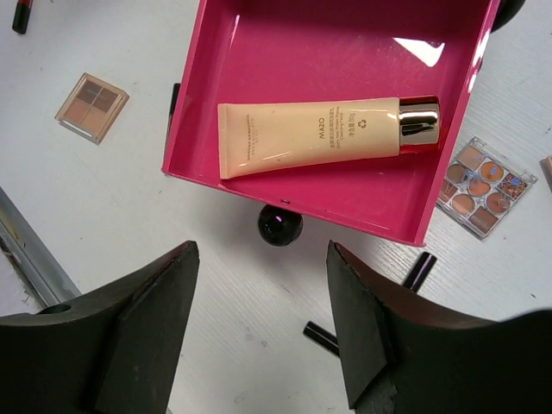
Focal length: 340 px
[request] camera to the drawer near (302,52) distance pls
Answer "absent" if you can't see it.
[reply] 0.230 metres
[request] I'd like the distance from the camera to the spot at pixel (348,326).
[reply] 0.109 metres
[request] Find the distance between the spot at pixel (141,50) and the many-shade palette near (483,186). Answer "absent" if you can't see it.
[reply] 0.409 metres
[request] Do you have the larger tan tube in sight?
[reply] Yes
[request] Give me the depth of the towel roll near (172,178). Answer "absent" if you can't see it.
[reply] absent
